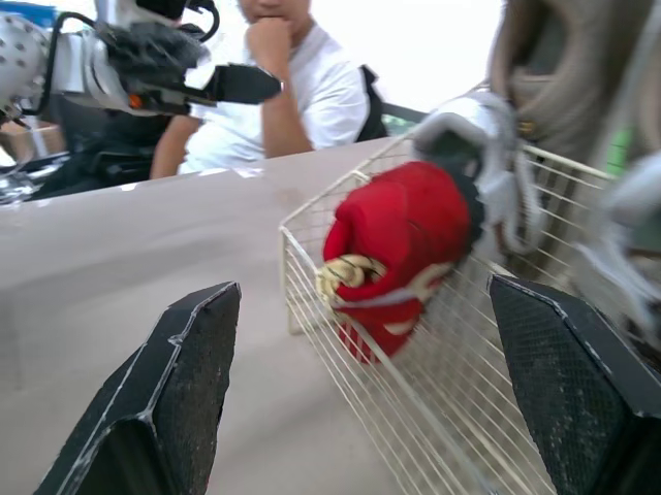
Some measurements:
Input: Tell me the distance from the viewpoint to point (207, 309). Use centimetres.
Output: 8.1
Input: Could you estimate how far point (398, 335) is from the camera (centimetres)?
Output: 23.7
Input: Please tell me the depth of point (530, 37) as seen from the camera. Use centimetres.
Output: 24.5
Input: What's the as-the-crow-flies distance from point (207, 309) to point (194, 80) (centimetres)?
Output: 27.7
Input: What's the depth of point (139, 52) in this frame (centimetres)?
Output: 28.6
